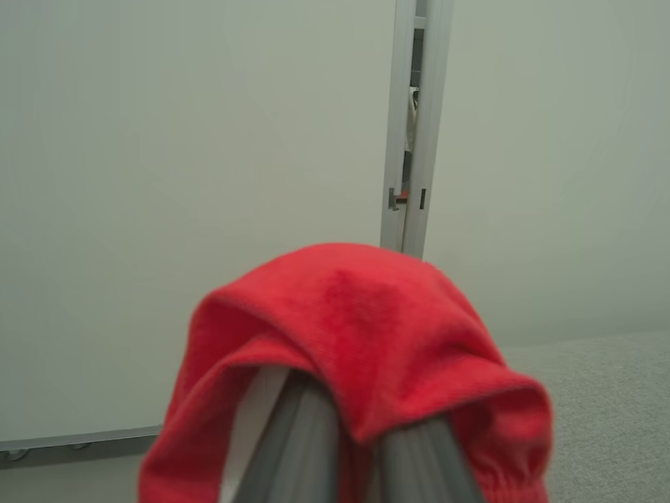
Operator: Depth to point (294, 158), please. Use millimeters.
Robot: 619 mm
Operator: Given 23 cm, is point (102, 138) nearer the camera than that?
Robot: No
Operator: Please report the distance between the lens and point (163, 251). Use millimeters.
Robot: 625 mm
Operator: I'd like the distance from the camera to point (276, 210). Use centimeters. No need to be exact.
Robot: 64 cm
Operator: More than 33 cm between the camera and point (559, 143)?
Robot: Yes
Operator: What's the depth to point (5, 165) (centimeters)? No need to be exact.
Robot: 54 cm
